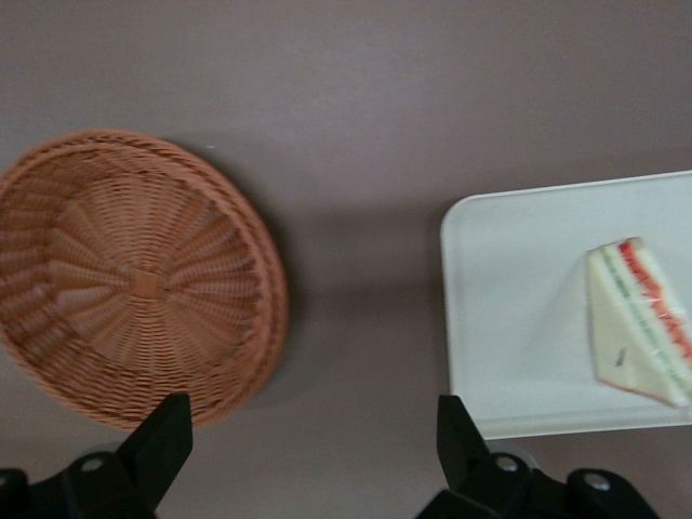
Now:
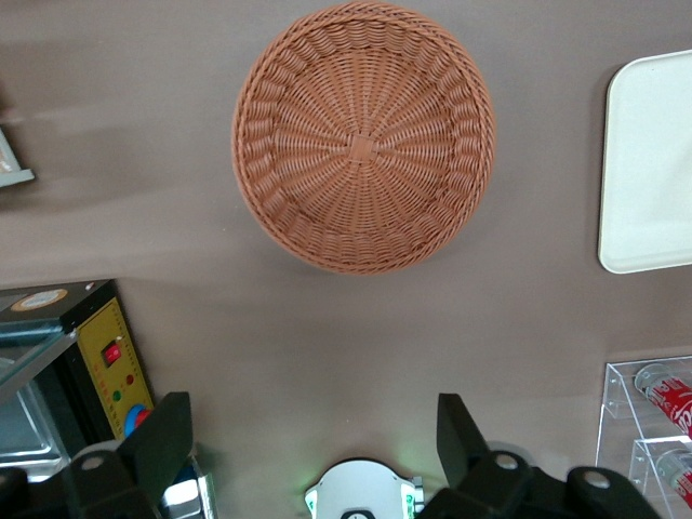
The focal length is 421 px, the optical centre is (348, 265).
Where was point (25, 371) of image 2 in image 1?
out of view
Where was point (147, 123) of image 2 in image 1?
out of view
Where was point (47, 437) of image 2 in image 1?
out of view
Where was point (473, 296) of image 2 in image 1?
[308, 451]
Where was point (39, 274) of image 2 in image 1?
out of view
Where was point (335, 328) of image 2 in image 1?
hidden
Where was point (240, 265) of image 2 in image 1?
[33, 400]
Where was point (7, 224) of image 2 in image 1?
out of view
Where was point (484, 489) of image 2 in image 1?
on the gripper
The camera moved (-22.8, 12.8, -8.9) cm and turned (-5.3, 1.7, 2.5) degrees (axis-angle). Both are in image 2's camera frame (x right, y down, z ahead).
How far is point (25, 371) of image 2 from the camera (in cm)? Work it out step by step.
Match in image 1: out of view, so can't triangulate
Depth ≈ 41.7 cm
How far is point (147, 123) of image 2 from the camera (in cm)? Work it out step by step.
Match in image 1: out of view, so can't triangulate
Depth ≈ 51.4 cm
